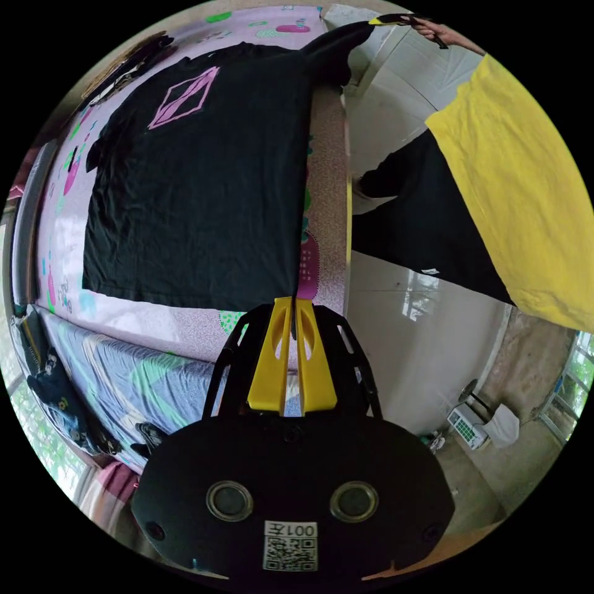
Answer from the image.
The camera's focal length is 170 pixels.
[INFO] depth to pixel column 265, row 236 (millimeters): 254
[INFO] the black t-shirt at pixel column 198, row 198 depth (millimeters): 234
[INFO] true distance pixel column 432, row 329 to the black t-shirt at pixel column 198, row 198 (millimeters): 1675
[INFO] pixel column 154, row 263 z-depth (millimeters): 262
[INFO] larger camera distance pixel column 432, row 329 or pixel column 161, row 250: pixel column 432, row 329
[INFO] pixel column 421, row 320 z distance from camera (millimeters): 1192
